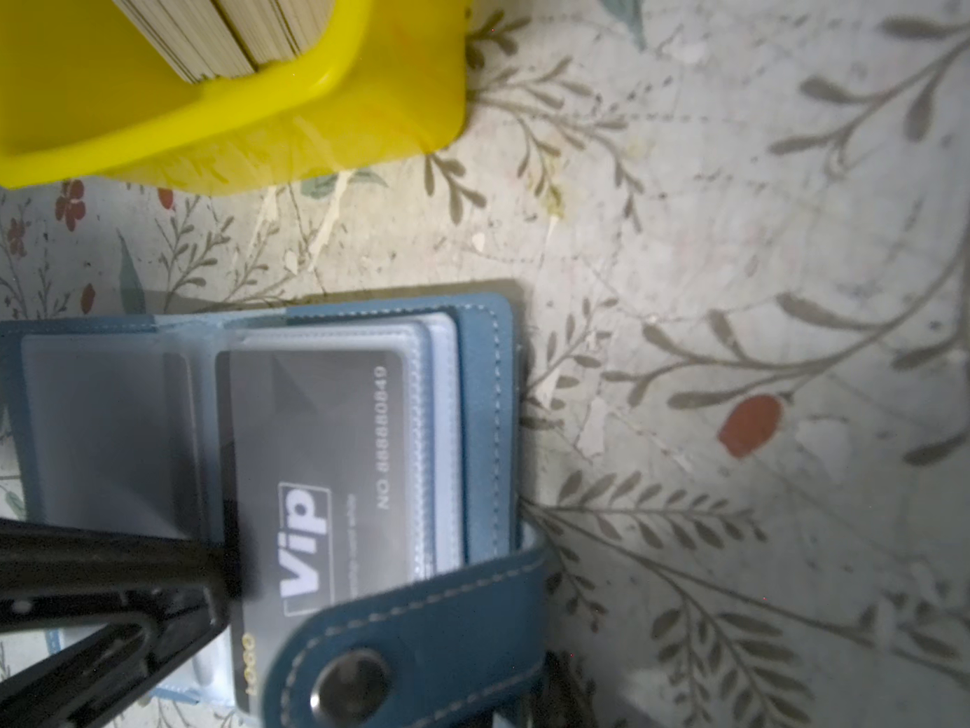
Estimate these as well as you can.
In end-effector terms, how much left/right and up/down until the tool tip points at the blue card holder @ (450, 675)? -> left 10 mm, then up 27 mm
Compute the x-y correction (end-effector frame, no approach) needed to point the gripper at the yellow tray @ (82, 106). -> left 92 mm, then up 97 mm
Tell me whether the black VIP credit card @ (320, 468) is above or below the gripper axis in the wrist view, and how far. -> up 36 mm
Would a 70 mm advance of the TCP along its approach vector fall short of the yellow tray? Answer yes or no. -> no
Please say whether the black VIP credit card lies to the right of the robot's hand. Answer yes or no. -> no
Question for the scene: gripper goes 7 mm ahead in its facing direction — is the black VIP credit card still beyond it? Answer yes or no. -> yes
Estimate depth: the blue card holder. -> around 67 mm
